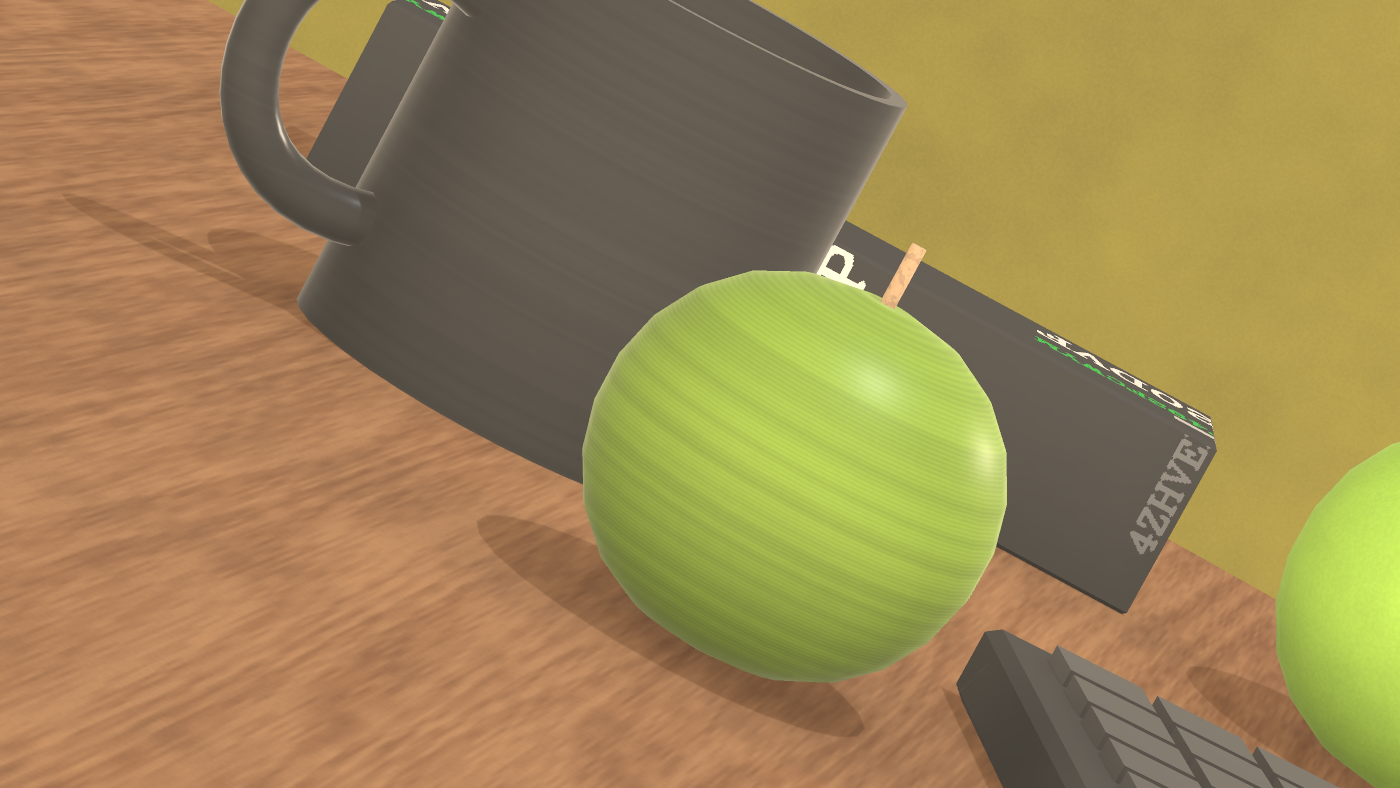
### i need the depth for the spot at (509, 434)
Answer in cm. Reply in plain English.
Close to 98.2 cm.

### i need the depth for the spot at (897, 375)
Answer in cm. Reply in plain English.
Close to 88.3 cm.

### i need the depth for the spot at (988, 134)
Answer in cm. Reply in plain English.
Close to 154.6 cm.

